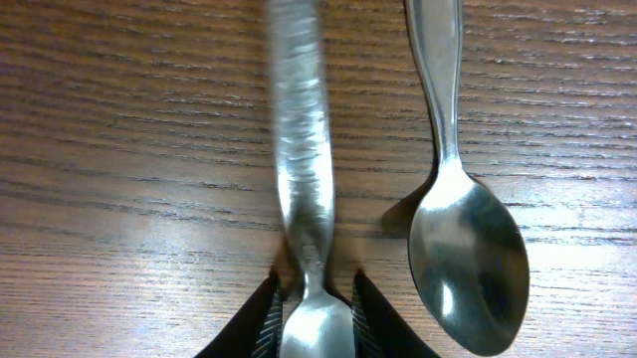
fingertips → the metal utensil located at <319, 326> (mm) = 11
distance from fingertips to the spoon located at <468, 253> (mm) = 44
